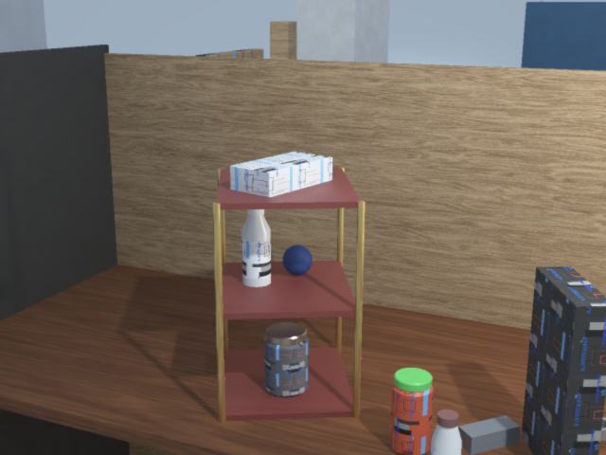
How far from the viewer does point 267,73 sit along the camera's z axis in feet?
6.058

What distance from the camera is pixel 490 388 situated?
1.485 metres

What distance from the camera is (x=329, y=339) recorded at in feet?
5.556

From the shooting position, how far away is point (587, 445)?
1.148 m

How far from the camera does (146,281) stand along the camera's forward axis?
2.041 m

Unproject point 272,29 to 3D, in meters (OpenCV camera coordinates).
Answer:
(-0.148, -0.952, 3.849)

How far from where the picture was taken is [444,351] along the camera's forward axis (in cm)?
164.1

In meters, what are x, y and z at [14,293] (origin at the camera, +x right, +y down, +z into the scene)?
(-0.656, 0.150, 1.816)

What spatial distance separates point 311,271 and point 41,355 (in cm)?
58.2

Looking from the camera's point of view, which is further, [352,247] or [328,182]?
[352,247]

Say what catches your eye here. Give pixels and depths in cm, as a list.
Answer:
- bottle (446, 434): 111.5 cm
- box (280, 173): 130.9 cm

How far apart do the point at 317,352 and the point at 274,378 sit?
0.692 ft

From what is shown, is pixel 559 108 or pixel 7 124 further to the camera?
pixel 7 124

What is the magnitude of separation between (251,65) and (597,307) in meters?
1.049

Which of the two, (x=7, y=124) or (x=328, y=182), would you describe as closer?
(x=328, y=182)

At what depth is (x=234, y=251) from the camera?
78.98 inches

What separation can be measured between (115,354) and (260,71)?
2.358 ft

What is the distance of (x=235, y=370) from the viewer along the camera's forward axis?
153.0 cm
